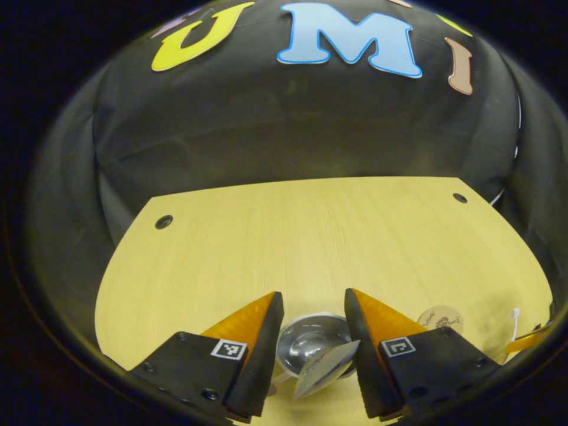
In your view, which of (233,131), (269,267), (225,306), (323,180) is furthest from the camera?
(323,180)

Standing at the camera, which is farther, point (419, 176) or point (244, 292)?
point (419, 176)

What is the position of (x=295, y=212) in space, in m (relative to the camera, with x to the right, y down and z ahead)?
(0.024, -0.002, 0.399)

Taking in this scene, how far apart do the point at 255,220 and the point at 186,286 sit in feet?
0.668

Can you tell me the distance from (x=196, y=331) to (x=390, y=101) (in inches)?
28.09

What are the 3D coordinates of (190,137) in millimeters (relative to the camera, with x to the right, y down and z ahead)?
(-267, -232, 432)

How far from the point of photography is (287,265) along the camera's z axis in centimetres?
28.1

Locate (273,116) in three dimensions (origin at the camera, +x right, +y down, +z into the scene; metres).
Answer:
(-0.035, -0.274, 0.413)

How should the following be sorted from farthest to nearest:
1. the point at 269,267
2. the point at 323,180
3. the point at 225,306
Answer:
the point at 323,180 > the point at 269,267 > the point at 225,306

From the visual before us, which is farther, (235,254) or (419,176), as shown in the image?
(419,176)

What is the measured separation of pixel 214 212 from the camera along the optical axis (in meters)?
0.437

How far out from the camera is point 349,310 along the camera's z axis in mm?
114

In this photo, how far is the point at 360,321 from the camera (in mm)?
93

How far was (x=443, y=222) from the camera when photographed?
1.021 feet

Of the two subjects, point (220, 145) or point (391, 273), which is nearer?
point (391, 273)

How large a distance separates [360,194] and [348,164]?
131mm

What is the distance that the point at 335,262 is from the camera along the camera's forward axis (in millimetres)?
272

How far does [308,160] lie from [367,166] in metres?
0.187

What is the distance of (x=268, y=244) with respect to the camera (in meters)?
0.326

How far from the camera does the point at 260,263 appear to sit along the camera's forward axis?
0.289 metres

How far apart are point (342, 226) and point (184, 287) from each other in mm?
314

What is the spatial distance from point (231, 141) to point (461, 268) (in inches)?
24.02

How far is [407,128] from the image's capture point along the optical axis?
0.424 metres
